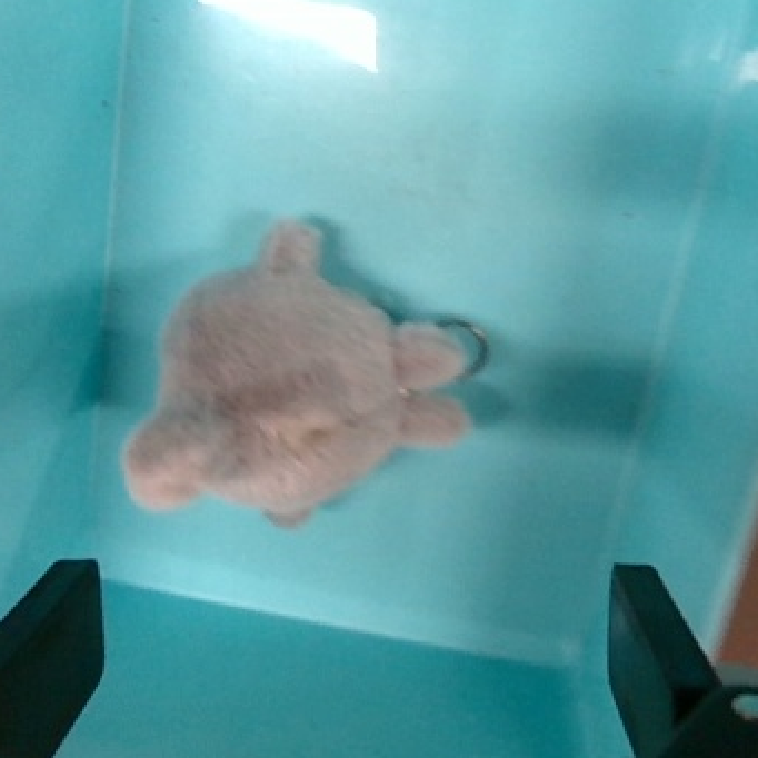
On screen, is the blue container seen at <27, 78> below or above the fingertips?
above

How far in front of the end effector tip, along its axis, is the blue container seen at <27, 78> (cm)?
10.9

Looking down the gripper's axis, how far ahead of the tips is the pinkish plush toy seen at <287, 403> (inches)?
4.7

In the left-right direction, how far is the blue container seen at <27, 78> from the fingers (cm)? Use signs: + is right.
-10.7

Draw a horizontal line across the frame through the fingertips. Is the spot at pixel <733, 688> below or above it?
below

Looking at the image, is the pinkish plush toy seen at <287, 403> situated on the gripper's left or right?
left

